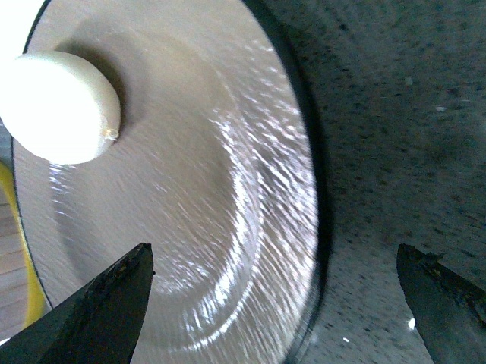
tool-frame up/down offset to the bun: Up 30 millimeters
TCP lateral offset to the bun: Left 99 millimeters
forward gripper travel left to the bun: 73 millimeters
